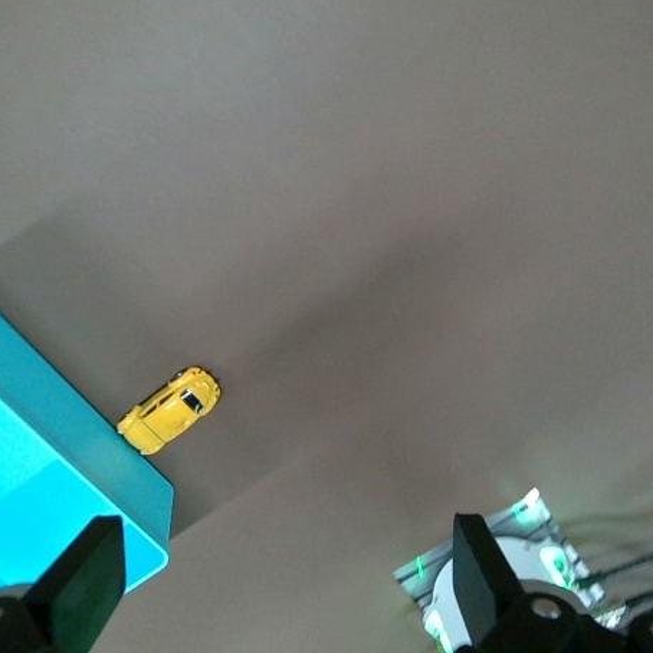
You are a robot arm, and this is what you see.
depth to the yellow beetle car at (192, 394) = 530 mm
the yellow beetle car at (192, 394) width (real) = 46 mm
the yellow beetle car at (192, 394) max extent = 108 mm
